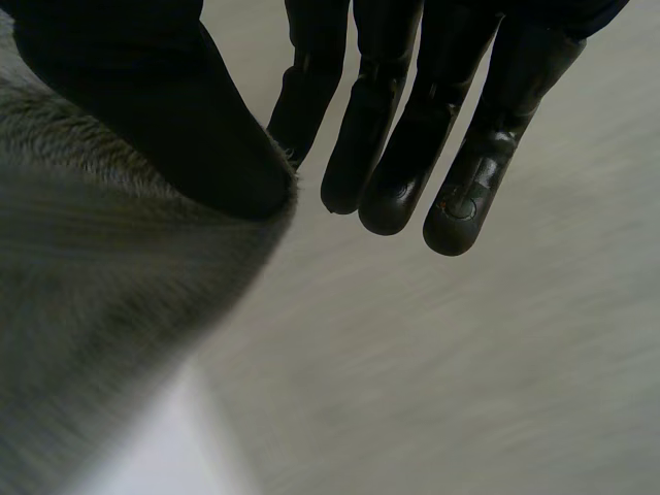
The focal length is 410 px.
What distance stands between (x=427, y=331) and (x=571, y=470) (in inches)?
9.37

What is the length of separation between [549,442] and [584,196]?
31.3 centimetres

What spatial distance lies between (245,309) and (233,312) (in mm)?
19

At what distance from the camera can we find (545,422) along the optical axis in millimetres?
502

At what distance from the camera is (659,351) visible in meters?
0.489

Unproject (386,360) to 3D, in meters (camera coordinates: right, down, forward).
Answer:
(0.079, 0.154, 0.537)

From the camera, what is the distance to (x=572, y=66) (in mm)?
532

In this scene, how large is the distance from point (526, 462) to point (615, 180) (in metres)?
0.372

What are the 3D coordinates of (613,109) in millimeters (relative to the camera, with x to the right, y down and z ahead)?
(369, -173, 518)

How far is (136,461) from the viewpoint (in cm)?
41.3

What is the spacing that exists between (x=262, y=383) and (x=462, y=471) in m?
0.283

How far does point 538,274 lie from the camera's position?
1.695ft

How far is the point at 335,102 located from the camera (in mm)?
575

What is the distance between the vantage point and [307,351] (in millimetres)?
553

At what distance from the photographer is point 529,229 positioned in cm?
52.3

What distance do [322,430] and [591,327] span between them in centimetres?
36.9

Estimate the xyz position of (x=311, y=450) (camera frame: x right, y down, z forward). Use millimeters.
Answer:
(-19, 277, 543)

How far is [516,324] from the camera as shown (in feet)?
1.694
